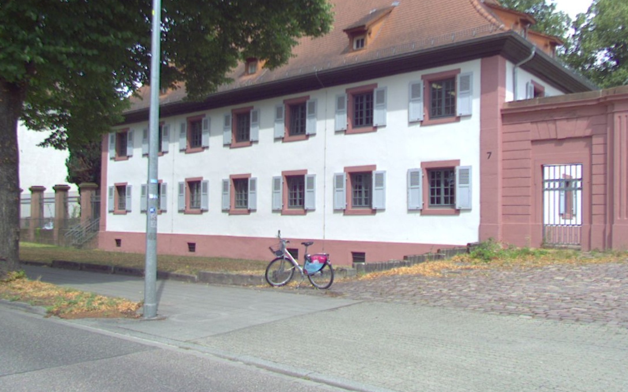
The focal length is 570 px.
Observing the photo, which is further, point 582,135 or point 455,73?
point 455,73

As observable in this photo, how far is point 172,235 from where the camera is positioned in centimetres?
2801

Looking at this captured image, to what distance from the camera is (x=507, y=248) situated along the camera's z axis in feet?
58.1

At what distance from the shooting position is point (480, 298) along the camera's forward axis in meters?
9.85

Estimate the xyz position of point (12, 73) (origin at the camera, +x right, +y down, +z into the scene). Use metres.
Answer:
(-6.09, -2.42, 11.39)

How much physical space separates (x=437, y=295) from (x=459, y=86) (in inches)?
406

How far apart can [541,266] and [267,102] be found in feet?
45.9

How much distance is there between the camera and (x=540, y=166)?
1745 centimetres

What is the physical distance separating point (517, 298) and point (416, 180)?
10047 mm

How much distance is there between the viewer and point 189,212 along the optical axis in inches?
1076

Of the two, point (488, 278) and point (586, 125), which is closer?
point (488, 278)

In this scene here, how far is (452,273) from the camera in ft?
43.7

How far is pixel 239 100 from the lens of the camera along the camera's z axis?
25334 mm

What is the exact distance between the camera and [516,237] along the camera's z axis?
1771 cm

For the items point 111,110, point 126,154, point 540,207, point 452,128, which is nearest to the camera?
point 540,207

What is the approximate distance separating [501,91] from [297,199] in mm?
8990

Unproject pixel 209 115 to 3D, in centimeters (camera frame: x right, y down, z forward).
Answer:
(-489, -368, 2670)

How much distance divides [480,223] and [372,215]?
4038 millimetres

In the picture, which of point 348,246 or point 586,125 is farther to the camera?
point 348,246

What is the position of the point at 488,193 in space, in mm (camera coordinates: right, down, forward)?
(5403, -61, 18033)

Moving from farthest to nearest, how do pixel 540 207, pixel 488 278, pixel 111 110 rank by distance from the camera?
1. pixel 111 110
2. pixel 540 207
3. pixel 488 278

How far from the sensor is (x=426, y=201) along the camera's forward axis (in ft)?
63.7

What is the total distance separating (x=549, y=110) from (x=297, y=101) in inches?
386
